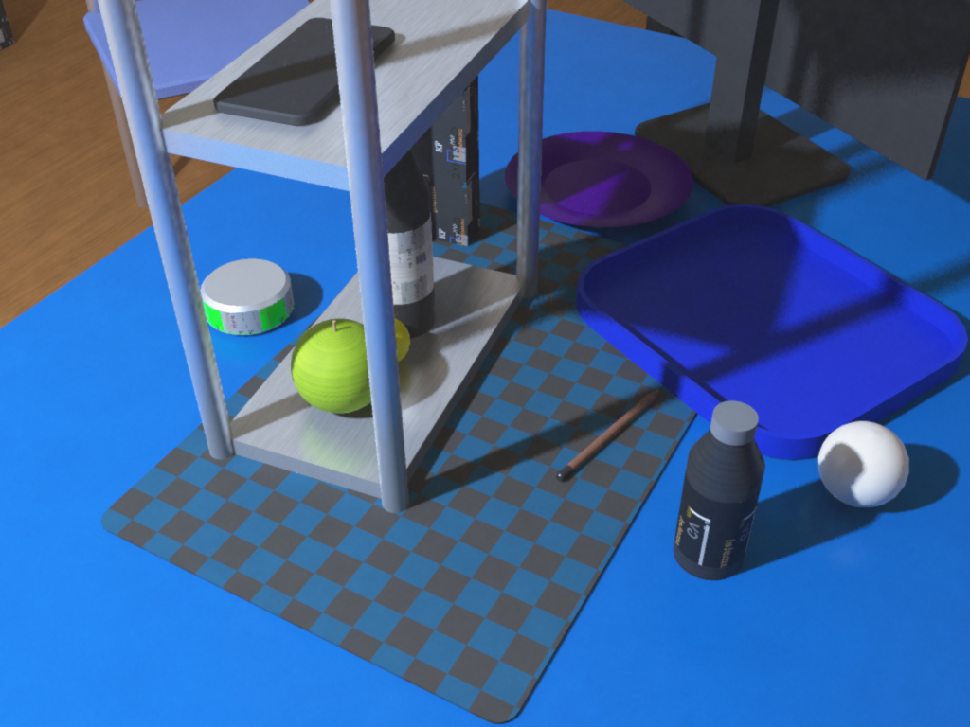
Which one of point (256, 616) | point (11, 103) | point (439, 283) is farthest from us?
point (11, 103)

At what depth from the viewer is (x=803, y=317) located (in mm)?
1011

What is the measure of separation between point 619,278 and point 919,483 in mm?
349

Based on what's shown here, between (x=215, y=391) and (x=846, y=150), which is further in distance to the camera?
(x=846, y=150)

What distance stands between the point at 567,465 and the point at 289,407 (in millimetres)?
240

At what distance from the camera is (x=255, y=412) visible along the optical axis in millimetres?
896

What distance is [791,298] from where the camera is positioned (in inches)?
40.72

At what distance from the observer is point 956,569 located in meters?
0.79

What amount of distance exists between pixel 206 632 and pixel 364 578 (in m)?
0.12

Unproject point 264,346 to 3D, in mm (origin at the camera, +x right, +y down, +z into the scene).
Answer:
(-206, -15, 993)

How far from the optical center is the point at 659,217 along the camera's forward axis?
1.12 metres

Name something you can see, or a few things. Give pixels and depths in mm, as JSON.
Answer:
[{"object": "ball", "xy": [863, 464], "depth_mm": 794}, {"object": "monitor", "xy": [826, 70], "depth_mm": 1086}]

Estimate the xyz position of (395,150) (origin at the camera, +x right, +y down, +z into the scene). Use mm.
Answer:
(-57, -136, 680)

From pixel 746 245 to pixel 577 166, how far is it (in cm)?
23.3

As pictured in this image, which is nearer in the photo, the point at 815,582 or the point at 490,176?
the point at 815,582

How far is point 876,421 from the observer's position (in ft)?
2.97

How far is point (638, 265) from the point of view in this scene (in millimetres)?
1079

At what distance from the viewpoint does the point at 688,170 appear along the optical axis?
1194mm
